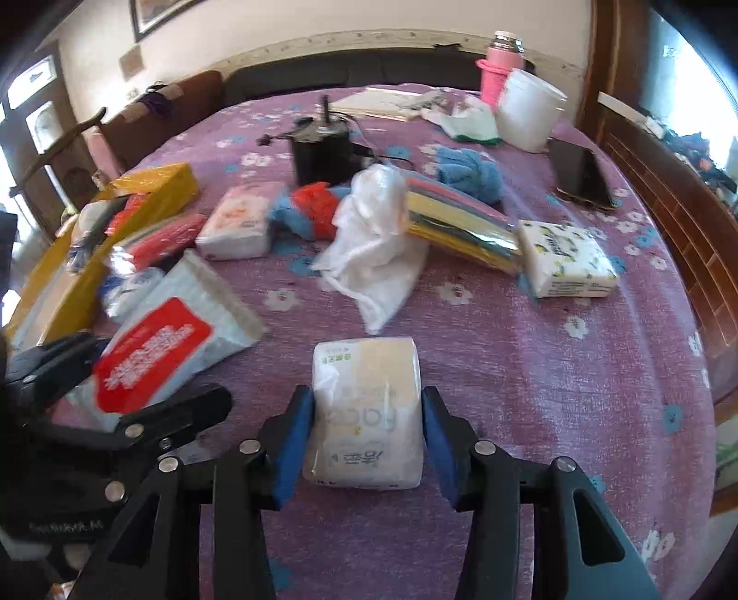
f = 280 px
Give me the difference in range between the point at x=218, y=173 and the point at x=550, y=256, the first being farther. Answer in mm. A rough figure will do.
146
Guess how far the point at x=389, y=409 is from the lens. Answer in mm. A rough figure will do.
107
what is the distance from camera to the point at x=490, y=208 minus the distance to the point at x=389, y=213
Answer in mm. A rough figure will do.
25
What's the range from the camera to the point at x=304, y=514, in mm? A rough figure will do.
101
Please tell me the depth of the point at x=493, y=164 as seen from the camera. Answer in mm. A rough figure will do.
180
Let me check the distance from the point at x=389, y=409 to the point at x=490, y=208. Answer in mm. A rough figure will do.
153
